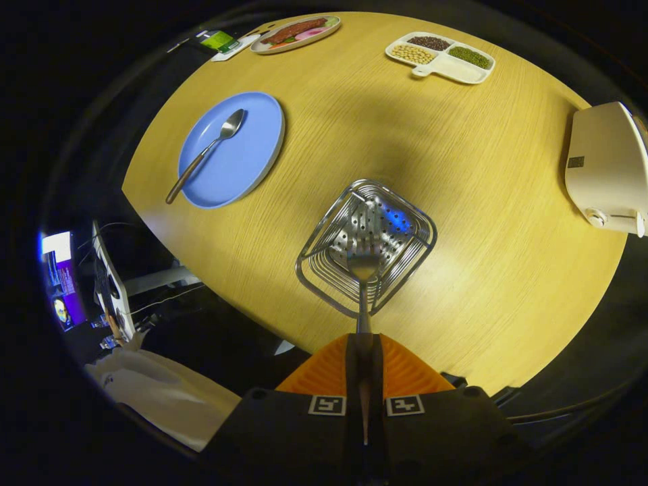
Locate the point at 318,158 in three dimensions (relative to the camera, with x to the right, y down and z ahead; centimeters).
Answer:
(-1.1, -11.9, 25.6)

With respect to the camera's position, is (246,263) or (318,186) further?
(246,263)

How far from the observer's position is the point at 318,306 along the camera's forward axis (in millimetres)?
286

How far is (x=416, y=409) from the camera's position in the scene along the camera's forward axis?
0.050 meters

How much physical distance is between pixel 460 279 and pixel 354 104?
0.291 meters

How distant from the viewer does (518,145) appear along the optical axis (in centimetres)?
18.0

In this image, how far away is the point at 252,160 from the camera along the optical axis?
0.277 m

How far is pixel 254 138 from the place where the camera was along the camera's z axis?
0.274m

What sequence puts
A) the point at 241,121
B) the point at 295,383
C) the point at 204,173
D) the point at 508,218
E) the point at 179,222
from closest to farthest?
the point at 295,383
the point at 508,218
the point at 241,121
the point at 204,173
the point at 179,222

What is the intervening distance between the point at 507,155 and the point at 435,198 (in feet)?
0.432

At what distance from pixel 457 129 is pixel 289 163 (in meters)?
0.218

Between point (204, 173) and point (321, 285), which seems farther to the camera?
point (204, 173)

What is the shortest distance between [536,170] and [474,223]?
143 mm

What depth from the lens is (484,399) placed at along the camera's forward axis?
0.043 m

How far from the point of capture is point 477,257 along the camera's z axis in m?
0.215

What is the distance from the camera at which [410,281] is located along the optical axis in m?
0.242

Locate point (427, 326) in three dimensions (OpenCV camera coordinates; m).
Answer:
(0.130, 0.124, 0.244)

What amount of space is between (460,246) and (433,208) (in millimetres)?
60

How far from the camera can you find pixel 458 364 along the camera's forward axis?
236mm

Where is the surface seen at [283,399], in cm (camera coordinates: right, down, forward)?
(-2.0, 6.7, 6.3)

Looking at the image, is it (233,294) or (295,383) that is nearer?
(295,383)

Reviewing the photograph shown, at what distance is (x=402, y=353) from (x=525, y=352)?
324 millimetres

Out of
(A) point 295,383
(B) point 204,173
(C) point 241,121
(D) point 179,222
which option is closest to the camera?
(A) point 295,383
